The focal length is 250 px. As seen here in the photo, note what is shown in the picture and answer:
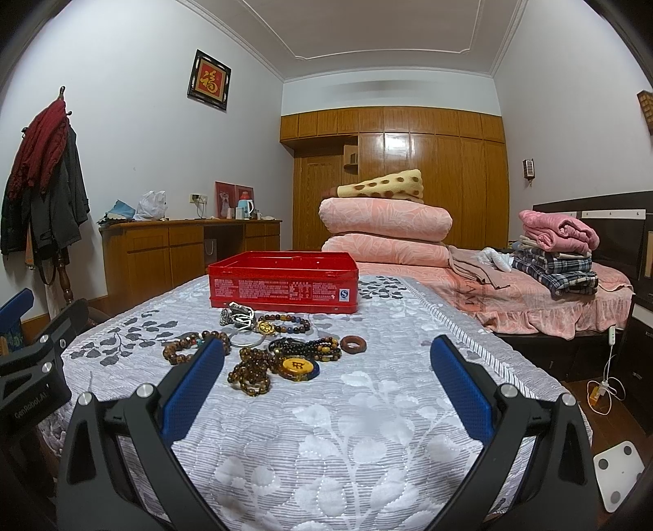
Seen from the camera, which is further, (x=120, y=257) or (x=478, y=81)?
(x=478, y=81)

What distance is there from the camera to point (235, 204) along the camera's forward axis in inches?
114.56

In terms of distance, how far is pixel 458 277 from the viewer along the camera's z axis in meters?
0.94

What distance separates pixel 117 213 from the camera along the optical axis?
51.56 inches

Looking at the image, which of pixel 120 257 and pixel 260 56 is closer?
pixel 120 257

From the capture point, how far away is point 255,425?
0.14 metres

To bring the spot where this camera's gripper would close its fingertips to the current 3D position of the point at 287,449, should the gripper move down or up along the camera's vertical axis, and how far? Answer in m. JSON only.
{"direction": "down", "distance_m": 0.075}

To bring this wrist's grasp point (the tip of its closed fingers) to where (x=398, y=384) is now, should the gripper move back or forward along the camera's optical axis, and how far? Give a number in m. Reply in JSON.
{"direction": "forward", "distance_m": 0.069}

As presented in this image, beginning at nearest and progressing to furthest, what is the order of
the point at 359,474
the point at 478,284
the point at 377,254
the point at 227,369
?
the point at 359,474, the point at 227,369, the point at 478,284, the point at 377,254

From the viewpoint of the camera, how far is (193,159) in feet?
7.06

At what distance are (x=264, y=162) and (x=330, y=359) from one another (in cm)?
372.7

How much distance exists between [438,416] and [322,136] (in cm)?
401.3

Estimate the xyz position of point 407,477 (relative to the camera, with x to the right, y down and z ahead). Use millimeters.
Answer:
(46, 121, 101)

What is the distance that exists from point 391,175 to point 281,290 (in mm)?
1033

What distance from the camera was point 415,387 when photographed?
0.624 feet

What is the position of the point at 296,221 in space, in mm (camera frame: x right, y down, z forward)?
(-557, -823, 4405)

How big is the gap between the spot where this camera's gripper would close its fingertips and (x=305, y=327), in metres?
0.20

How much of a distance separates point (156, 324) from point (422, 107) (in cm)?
402.7

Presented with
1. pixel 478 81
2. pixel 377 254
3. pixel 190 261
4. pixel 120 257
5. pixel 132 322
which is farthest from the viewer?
pixel 478 81

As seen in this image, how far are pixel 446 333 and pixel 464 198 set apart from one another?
343.9 centimetres

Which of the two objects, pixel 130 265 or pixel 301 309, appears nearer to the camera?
pixel 301 309

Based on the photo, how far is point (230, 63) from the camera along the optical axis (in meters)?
2.24

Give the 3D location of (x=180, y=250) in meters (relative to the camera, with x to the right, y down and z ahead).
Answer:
(-1.120, -0.138, 1.676)

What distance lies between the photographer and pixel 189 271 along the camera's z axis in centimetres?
178.2

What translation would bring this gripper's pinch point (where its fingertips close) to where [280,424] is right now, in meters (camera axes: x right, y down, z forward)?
(-0.033, 0.071, 0.018)

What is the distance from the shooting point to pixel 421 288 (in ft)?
1.76

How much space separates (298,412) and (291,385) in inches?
1.52
